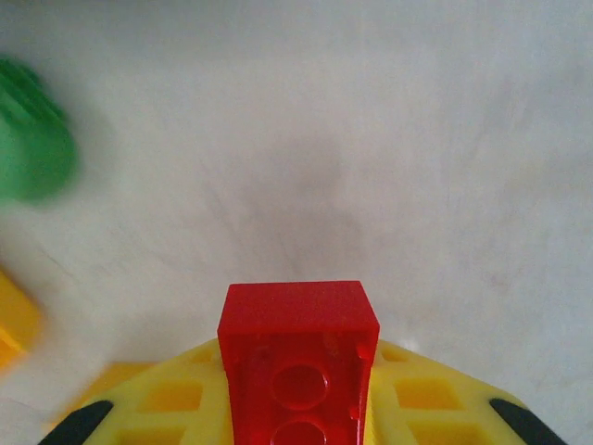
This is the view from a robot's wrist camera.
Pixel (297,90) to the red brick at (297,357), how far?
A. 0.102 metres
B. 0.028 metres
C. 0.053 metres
A. 0.102 metres
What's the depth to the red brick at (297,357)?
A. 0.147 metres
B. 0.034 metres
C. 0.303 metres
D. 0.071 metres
D. 0.071 metres
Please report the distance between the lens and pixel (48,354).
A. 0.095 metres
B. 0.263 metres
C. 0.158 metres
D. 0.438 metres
C. 0.158 metres
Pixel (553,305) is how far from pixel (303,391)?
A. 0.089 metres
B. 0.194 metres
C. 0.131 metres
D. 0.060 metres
C. 0.131 metres
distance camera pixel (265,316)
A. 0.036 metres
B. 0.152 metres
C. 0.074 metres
C. 0.074 metres
